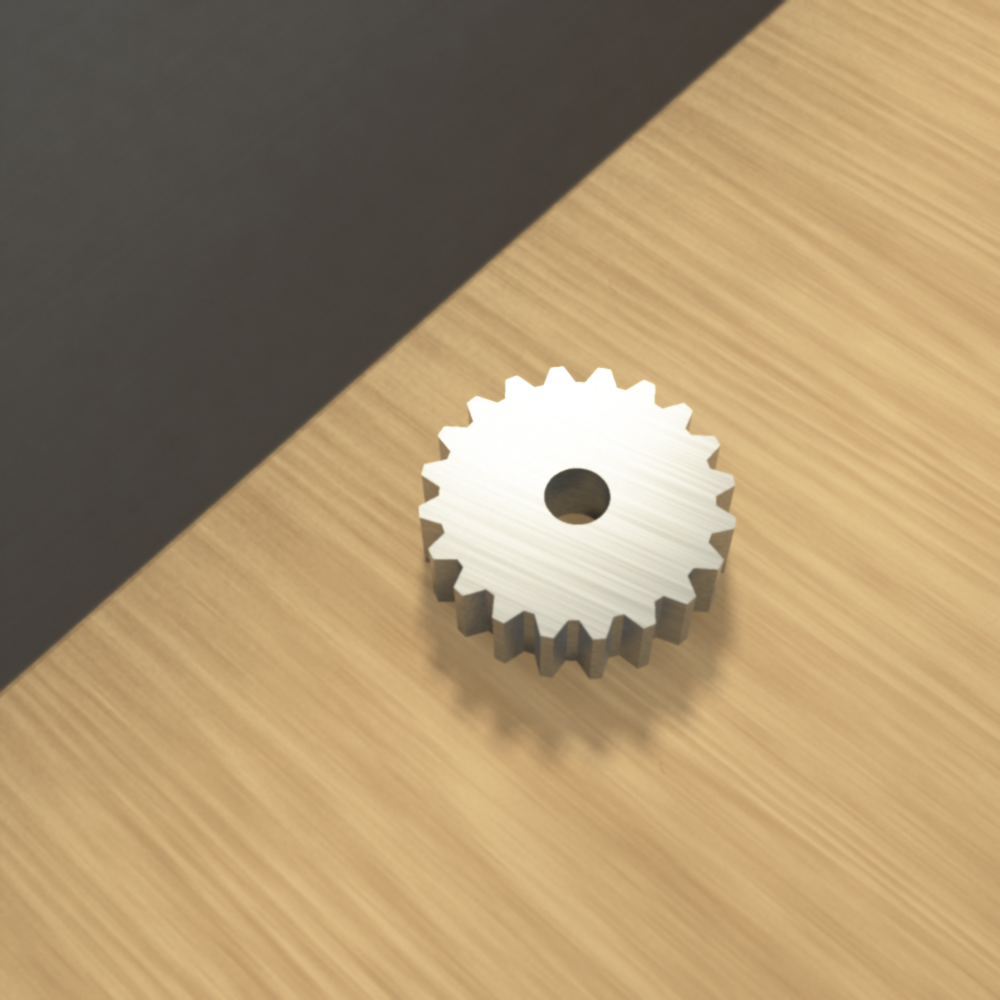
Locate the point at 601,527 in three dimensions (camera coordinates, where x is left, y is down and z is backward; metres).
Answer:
(-0.017, 0.005, -0.253)

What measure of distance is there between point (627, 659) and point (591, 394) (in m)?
0.048

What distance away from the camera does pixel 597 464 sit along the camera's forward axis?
0.851 feet

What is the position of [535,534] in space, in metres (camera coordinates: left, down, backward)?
(-0.006, 0.006, -0.252)

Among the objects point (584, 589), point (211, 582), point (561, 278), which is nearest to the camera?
point (584, 589)

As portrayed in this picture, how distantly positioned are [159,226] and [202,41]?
0.062 meters

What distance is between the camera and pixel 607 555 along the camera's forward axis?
0.250 meters

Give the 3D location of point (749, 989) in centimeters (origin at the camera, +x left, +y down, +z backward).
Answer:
(-3.9, 7.6, -22.9)

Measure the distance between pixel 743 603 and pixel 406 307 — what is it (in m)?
0.379

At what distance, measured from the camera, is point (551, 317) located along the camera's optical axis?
29.6 cm

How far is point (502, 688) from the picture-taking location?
0.255 meters

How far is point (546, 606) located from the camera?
0.805 ft

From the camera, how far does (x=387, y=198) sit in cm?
55.8

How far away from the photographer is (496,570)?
0.249m

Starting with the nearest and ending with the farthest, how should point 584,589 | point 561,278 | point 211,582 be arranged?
point 584,589
point 211,582
point 561,278

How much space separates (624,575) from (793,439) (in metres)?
0.053

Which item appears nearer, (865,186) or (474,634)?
(474,634)

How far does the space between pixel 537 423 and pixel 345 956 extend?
3.78 inches

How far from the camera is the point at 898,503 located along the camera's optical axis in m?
0.273

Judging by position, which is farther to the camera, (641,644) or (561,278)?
(561,278)

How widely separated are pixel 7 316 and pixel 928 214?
0.267 metres

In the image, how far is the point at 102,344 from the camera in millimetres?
478
